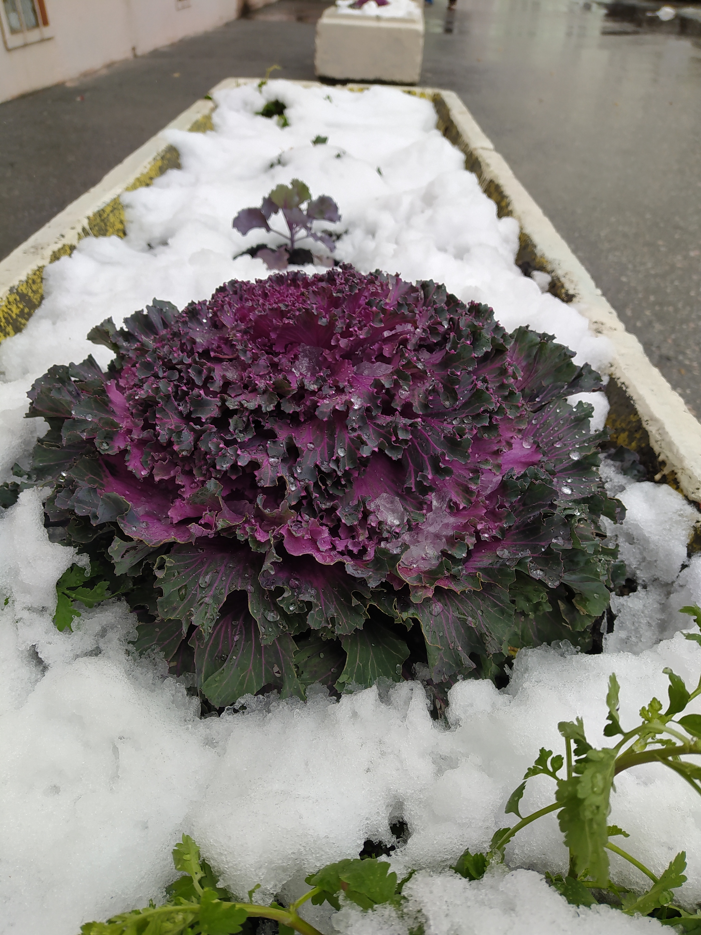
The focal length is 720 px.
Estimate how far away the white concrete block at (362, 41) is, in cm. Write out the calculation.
Edges: (315, 41), (423, 41)
Physical size ≈ 30.4 cm
Size in pixels = 423 - 315 = 108 px
Distance = focal length · physical size / size in pixels = 720 · 30.4 / 108 = 202.7 cm
